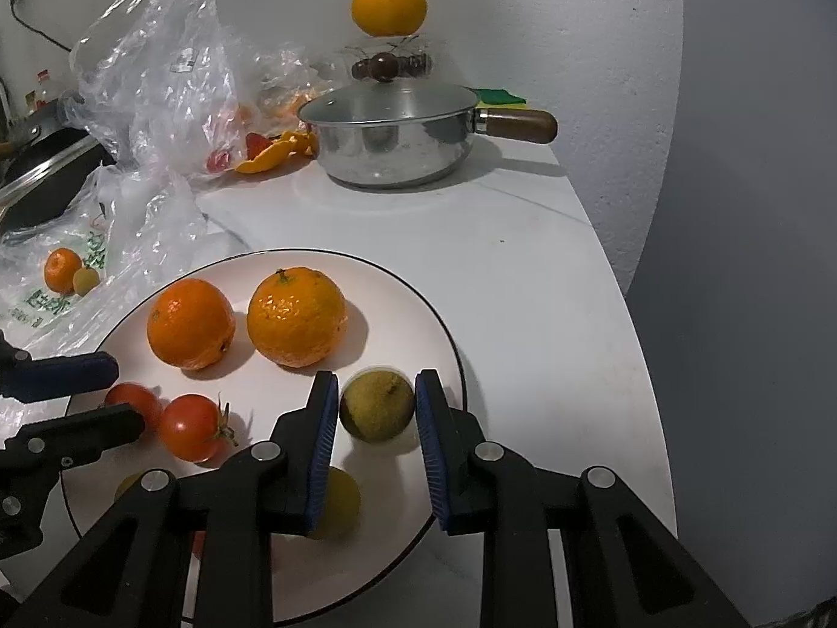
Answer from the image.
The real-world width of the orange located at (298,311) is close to 4.3 centimetres.
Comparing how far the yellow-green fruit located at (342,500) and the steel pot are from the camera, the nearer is the yellow-green fruit.
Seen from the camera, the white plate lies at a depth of 16.2 centimetres.
